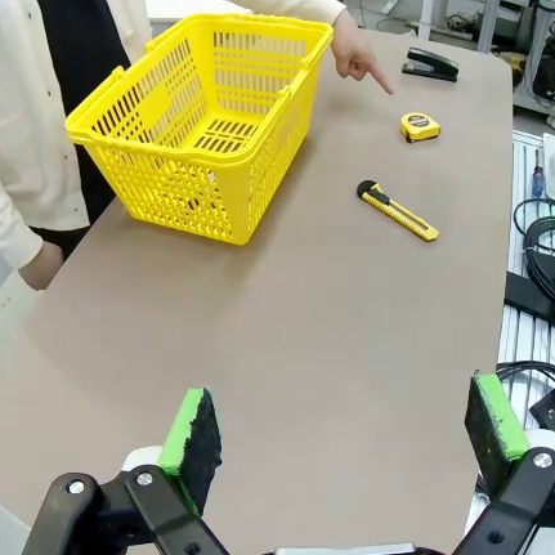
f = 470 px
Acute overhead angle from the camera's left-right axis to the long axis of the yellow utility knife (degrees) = 50°
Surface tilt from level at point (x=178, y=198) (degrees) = 81°
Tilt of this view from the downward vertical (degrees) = 36°
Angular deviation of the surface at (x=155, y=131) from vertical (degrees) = 6°
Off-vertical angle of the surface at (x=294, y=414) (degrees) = 90°
